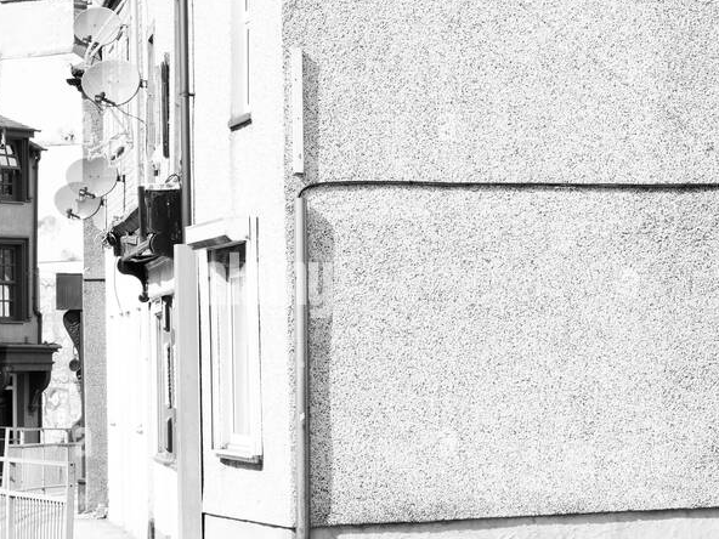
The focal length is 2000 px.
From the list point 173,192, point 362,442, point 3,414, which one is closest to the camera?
point 362,442

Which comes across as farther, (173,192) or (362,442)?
(173,192)

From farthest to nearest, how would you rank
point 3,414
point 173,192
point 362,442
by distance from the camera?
point 3,414 → point 173,192 → point 362,442

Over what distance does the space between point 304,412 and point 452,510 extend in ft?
4.94

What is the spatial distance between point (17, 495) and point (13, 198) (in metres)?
42.3

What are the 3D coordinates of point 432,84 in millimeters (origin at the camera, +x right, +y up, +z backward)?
(613, 1550, -16895)

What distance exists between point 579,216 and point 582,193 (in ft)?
0.64

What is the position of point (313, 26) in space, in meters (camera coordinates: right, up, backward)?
(-0.38, 2.01, -16.66)

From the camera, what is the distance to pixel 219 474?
17953 mm

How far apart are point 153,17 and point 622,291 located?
8585mm

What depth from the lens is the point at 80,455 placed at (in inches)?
1610

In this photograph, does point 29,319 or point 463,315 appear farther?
point 29,319

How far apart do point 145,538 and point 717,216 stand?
30.0 ft

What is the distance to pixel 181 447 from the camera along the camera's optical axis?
1847 cm

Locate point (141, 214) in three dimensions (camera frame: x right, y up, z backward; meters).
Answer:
(-2.33, 0.59, -21.37)

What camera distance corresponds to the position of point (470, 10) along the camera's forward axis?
1704 cm

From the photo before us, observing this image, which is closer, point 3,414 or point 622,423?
point 622,423

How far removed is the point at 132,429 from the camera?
81.6 ft

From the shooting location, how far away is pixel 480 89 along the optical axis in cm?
1699

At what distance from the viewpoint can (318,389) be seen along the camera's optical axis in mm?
16337

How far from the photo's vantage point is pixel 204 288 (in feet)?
61.3

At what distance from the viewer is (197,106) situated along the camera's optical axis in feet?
63.3

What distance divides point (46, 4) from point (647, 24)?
48.3m
